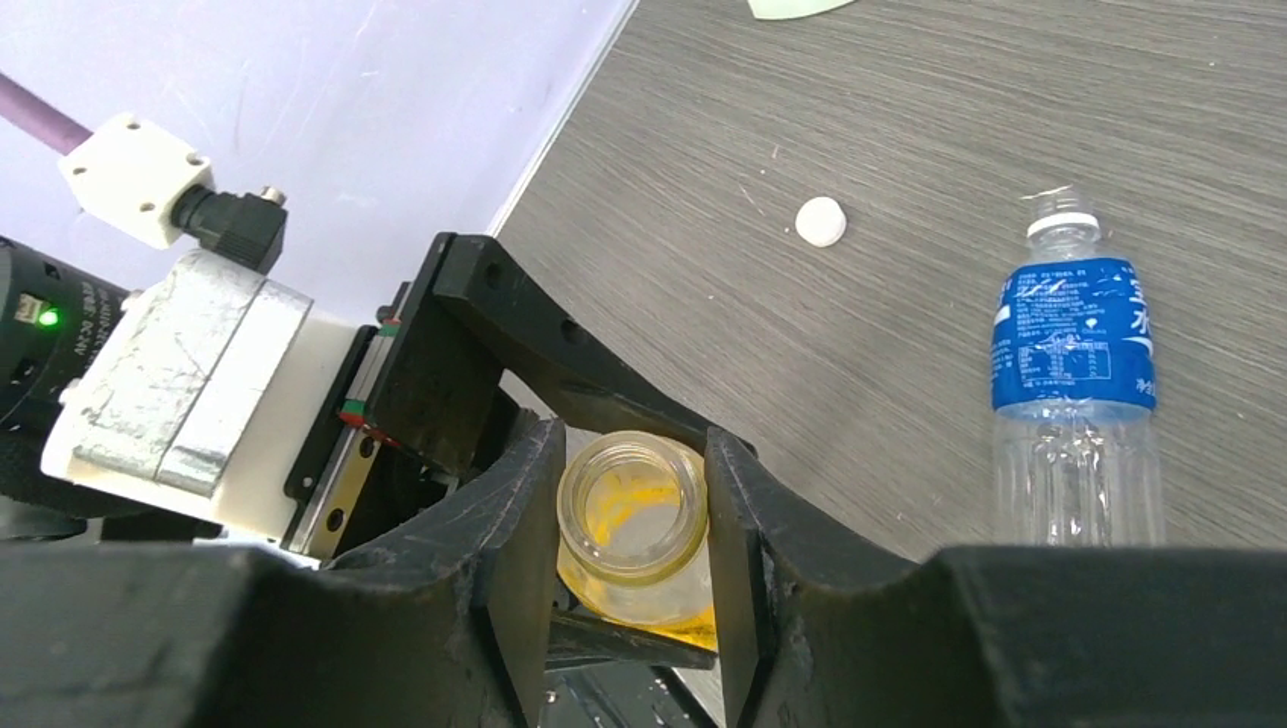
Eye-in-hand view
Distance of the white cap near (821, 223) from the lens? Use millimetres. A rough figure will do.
437
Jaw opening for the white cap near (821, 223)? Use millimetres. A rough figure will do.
31
